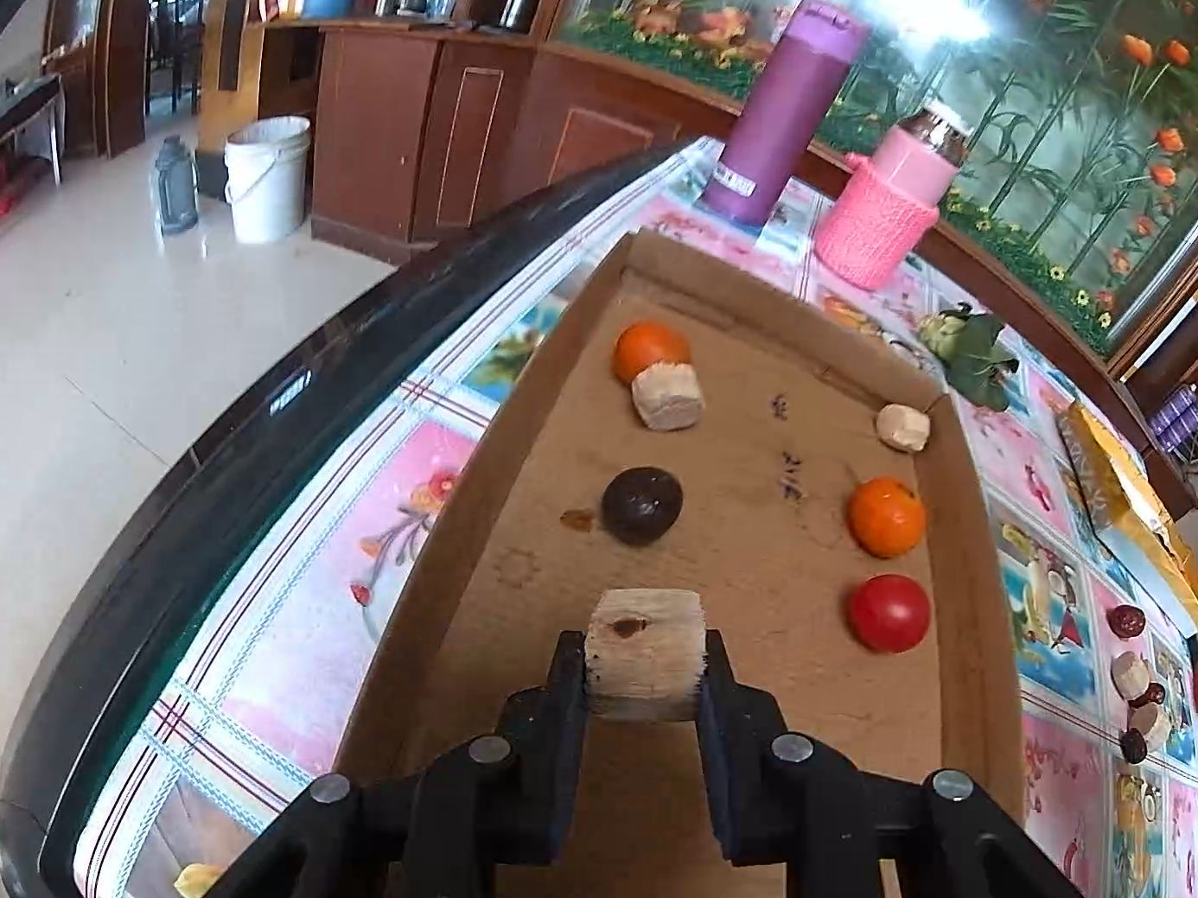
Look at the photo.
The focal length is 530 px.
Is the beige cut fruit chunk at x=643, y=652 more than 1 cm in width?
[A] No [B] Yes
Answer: [B] Yes
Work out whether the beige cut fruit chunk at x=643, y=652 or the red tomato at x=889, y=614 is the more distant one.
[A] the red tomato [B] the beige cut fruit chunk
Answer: [A] the red tomato
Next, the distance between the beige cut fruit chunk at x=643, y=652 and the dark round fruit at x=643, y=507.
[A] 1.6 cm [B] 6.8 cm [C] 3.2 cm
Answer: [B] 6.8 cm
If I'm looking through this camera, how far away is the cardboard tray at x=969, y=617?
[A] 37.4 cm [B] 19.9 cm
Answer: [B] 19.9 cm
